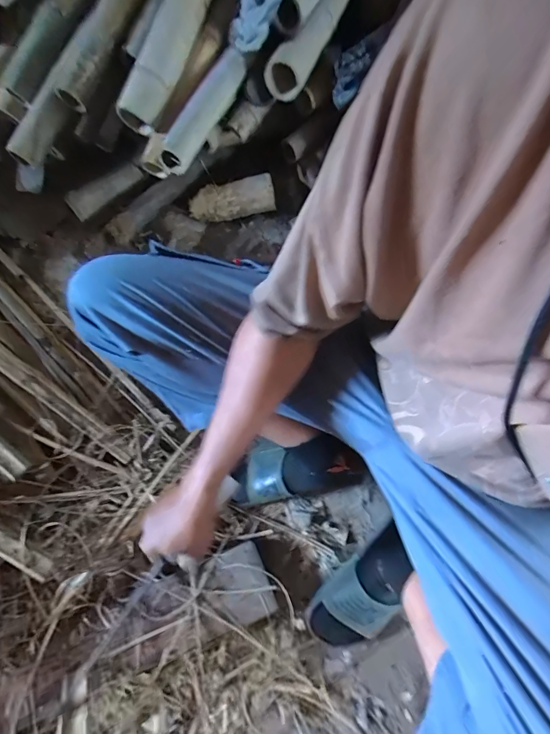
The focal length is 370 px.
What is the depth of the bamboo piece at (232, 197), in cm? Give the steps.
Edges: (188, 209), (274, 191)
True size: about 20.6 cm
Size in the image = sqrt((274 - 188)^2 + (209 - 191)^2) = 88 px
Depth = focal length * true size / size in the image = 370 * 20.6 / 88 = 86.6 cm
